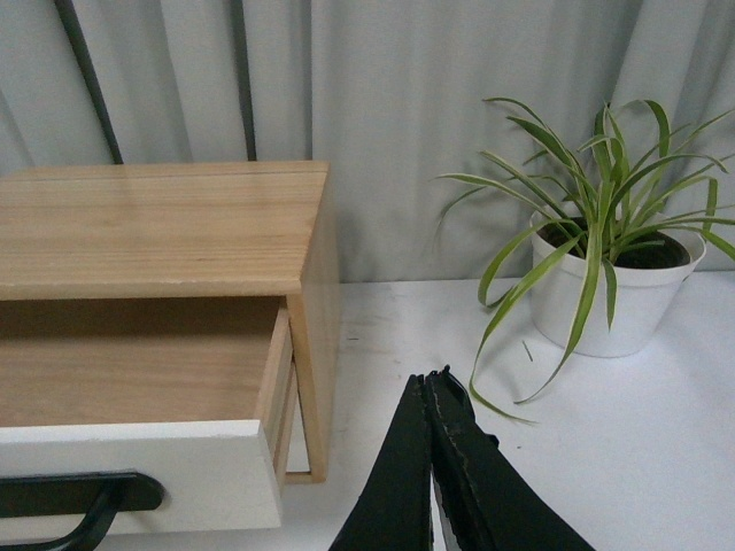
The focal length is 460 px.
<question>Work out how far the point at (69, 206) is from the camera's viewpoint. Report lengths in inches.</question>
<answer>about 16.4 inches</answer>
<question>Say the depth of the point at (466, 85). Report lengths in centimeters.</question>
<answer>about 52.6 centimeters</answer>
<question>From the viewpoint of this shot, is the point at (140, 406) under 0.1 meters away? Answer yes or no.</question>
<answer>no</answer>
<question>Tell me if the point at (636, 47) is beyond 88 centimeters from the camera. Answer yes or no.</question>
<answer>no</answer>
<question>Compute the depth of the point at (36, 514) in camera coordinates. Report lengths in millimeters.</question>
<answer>about 225 millimeters</answer>
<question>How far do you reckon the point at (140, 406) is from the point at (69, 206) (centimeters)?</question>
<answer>about 22.2 centimeters</answer>
